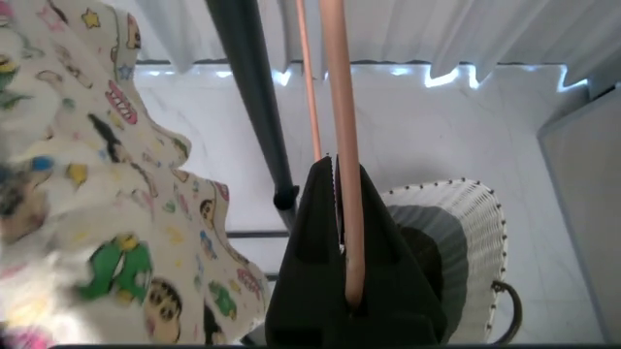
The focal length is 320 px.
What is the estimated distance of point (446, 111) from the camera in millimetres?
1214

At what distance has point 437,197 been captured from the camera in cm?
74.0

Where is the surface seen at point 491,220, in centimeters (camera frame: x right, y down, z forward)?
(39.4, 9.6, 67.1)

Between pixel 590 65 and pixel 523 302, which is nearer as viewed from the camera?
pixel 523 302

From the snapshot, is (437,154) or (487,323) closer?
(487,323)

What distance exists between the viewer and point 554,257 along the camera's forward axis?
104.3cm

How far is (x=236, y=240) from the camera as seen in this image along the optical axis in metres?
1.070

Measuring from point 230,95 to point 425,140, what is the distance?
0.777m

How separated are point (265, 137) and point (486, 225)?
63.9 cm

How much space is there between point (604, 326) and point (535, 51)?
0.978m

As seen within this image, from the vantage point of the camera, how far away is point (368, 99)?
1237 millimetres

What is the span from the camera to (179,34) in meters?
1.157

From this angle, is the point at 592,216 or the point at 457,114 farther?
the point at 457,114

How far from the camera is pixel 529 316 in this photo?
985mm

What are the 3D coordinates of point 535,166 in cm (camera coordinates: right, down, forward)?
(83.6, -3.6, 114.5)

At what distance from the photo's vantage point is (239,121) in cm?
121.6

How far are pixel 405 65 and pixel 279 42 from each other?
20.25 inches

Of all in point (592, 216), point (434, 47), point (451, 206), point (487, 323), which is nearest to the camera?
point (487, 323)

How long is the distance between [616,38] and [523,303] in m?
0.997

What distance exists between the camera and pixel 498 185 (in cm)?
112.6

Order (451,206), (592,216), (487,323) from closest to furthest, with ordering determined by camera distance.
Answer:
(487,323) < (451,206) < (592,216)

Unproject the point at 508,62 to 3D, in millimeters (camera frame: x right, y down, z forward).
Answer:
(811, -459, 1255)

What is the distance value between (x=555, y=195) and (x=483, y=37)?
0.622 metres
